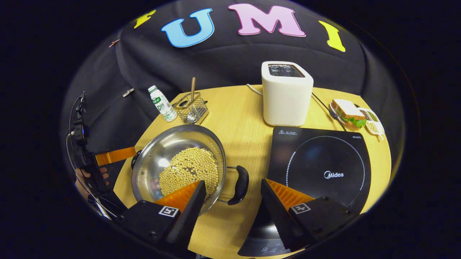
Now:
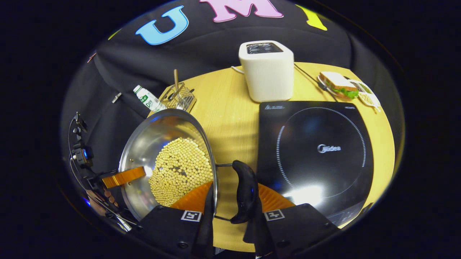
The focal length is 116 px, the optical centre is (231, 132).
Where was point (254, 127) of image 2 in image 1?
[264, 149]
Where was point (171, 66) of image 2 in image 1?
[189, 73]
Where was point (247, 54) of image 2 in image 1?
[269, 75]
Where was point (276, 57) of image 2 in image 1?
[296, 82]
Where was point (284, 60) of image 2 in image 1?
[304, 87]
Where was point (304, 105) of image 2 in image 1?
[316, 132]
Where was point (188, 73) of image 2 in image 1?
[204, 83]
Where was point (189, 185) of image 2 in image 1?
hidden
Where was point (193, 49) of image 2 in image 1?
[214, 60]
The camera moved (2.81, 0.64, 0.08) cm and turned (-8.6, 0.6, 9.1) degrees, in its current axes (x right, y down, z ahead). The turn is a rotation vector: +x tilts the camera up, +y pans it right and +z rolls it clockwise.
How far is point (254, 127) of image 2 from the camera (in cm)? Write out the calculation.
Same point in image 1: (264, 149)
Lens distortion: small
With the camera's turn undone = (264, 149) rotated by (8.6, -0.6, -9.1) degrees = (263, 126)
Parallax in x = 263 - 254 = 9 px, too small to triangulate
Depth by eye ≈ 30.2 cm
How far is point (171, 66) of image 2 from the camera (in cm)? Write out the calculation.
Same point in image 1: (189, 73)
Lens distortion: too large to triangulate
Depth by eye ≈ 54.2 cm
